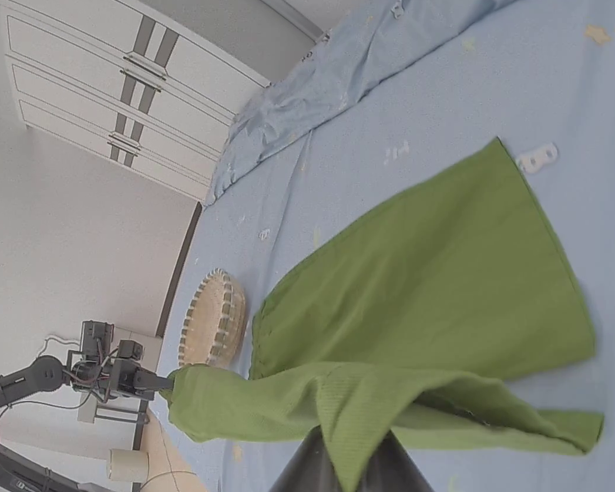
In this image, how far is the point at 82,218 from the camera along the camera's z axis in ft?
8.62

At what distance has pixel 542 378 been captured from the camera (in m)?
0.20

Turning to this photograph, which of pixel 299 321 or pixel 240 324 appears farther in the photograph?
pixel 240 324

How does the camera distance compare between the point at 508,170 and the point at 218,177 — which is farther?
the point at 218,177

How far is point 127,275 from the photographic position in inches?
114.39

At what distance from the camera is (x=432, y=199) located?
0.35 m

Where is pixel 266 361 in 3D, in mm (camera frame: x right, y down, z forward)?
(-68, 186, 475)

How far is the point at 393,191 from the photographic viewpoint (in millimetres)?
441

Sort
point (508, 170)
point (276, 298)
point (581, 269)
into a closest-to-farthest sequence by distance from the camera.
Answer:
point (581, 269), point (508, 170), point (276, 298)

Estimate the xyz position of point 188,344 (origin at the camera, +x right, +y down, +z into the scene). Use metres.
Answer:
(-0.313, 0.251, 0.745)

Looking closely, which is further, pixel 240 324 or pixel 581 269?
pixel 240 324

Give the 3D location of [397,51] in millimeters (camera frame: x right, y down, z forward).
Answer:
(172, -394, 542)

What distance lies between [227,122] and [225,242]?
3.163ft

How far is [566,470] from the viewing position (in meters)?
0.15

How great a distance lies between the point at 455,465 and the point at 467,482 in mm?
20

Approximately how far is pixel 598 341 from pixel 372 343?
0.23m

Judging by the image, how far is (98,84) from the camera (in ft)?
4.84

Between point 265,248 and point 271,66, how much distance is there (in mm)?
1072

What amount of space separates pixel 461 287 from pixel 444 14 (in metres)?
0.51

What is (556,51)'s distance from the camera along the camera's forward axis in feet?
0.92

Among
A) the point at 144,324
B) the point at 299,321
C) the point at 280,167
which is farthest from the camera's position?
the point at 144,324

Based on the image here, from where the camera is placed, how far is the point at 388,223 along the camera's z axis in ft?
1.28

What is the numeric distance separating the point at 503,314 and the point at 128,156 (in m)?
2.60
